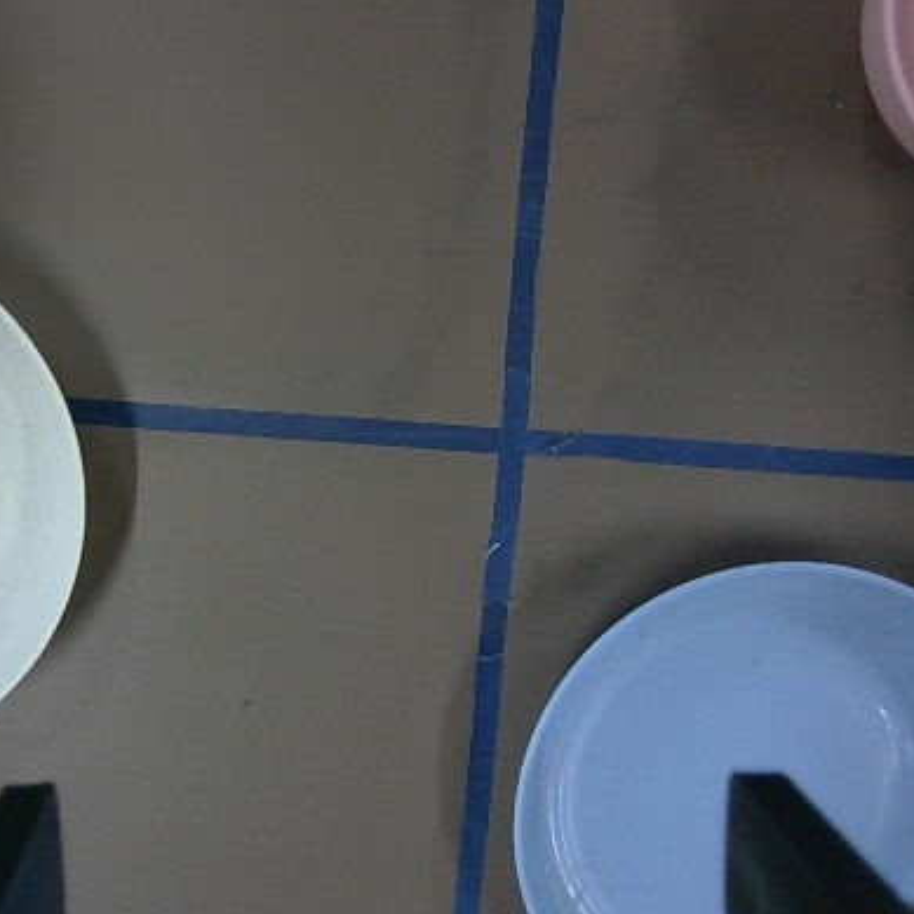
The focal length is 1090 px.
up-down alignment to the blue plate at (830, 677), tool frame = 7.6 cm down
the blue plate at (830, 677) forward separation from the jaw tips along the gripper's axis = 25.9 cm
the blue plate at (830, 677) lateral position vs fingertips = 19.2 cm right
